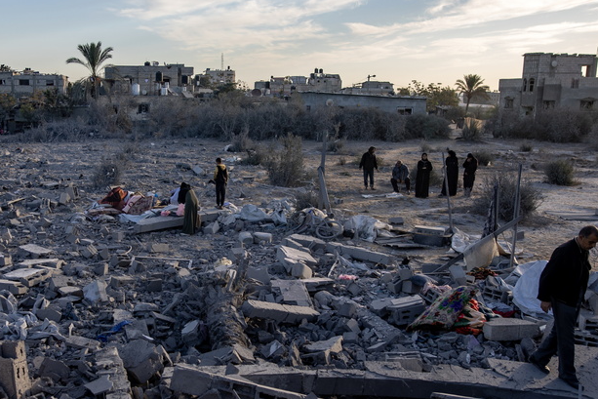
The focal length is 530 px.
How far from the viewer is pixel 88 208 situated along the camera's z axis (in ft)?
37.9

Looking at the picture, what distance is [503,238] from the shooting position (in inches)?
388

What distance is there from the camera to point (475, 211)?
1215 cm

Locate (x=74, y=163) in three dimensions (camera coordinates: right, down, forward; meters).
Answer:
(-7.92, -1.27, 18.24)

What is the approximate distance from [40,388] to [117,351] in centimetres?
71

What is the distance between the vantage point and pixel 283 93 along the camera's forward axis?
51073mm

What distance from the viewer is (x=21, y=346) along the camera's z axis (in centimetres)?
422

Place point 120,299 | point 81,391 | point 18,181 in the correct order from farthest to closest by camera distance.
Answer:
point 18,181, point 120,299, point 81,391

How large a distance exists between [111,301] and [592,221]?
10491mm

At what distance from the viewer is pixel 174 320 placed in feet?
18.8

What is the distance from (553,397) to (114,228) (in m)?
8.05

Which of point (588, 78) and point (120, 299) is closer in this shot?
point (120, 299)

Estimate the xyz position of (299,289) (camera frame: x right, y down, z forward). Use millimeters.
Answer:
(8, 1106, 6528)

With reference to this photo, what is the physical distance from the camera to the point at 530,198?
11.8m

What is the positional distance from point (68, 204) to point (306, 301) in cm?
782

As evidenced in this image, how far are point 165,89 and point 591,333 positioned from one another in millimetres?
37649

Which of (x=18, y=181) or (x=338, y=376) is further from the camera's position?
(x=18, y=181)

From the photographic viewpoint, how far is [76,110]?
1400 inches

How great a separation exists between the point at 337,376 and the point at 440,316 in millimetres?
1754

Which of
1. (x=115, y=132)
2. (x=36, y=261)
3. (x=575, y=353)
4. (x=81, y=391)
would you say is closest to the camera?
(x=81, y=391)

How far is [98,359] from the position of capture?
14.9 feet

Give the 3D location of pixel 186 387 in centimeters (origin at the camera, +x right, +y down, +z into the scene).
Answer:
(-88, 147, 412)

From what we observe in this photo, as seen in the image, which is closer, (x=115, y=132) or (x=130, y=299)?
(x=130, y=299)
